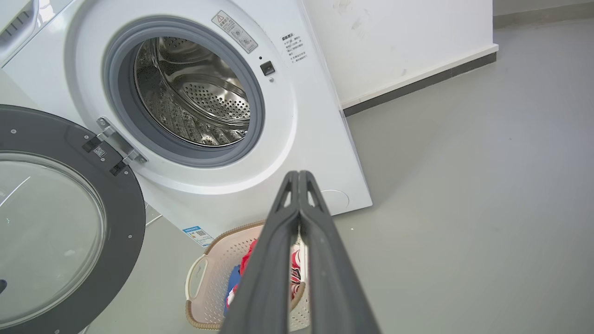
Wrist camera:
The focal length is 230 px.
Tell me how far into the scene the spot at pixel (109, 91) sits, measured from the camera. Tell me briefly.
The depth of the spot at pixel (109, 91) is 48.1cm.

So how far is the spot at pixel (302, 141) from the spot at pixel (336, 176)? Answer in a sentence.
The direct distance between the spot at pixel (302, 141) and the spot at pixel (336, 176) works out to 13.4cm.

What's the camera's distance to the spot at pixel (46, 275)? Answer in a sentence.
The spot at pixel (46, 275) lies at roughly 40.4cm from the camera.

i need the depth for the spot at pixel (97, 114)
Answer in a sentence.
The spot at pixel (97, 114) has a depth from the camera of 51.8cm.

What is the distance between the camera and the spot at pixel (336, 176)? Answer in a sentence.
The camera is separated from the spot at pixel (336, 176) by 57.9cm.

